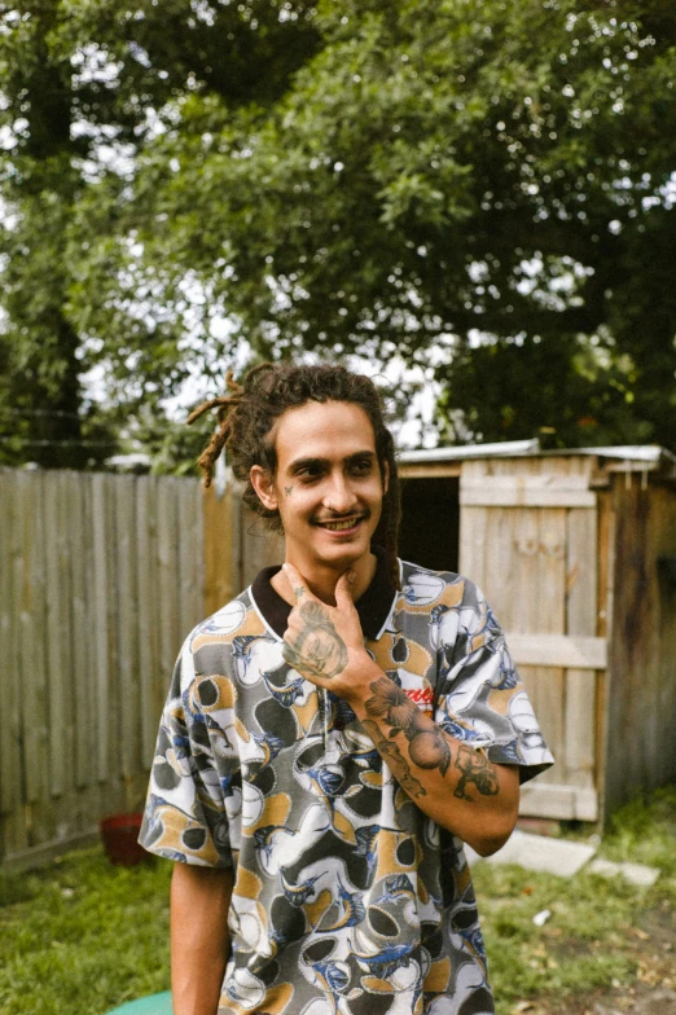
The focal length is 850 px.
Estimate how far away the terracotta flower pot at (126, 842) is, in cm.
460.2
